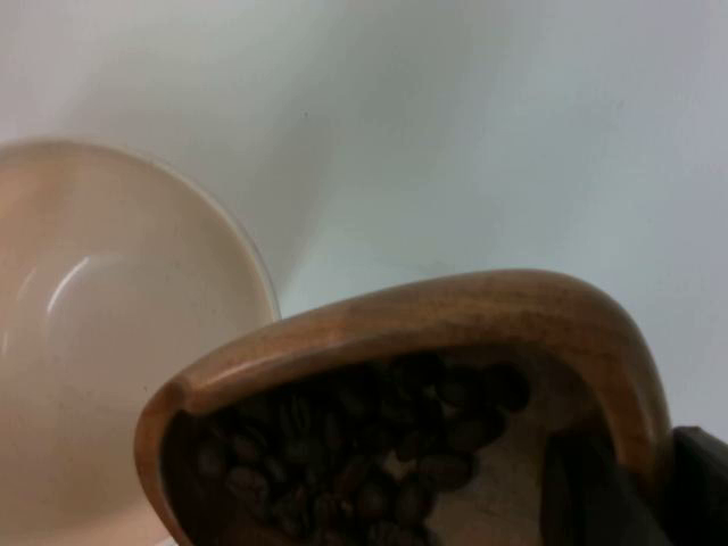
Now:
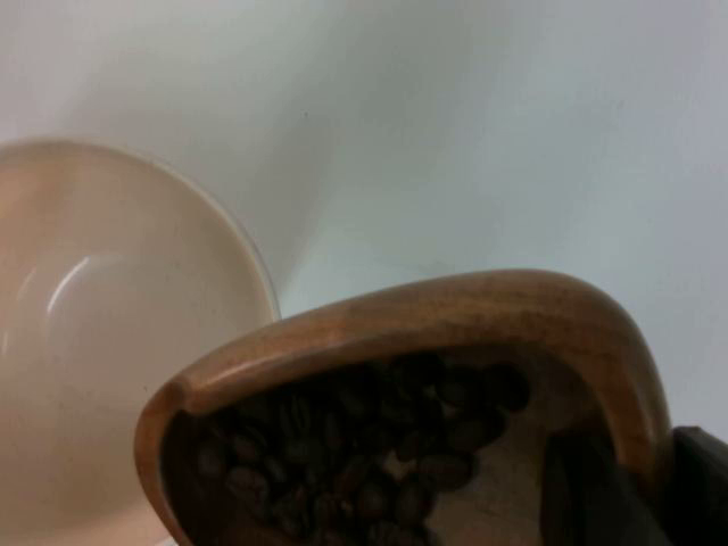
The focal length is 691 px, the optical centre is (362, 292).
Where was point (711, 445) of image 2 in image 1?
on the gripper
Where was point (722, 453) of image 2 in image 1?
on the gripper
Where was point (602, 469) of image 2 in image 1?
on the gripper
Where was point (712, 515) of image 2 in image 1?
on the gripper
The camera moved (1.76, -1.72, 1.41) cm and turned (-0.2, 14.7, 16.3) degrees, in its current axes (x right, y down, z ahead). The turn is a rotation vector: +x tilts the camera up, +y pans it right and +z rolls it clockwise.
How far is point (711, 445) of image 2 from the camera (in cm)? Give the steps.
Same point in image 1: it moves with the camera, so can't triangulate
Depth: about 10.9 cm
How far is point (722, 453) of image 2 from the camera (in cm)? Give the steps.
Same point in image 1: it moves with the camera, so can't triangulate
Depth: about 10.6 cm
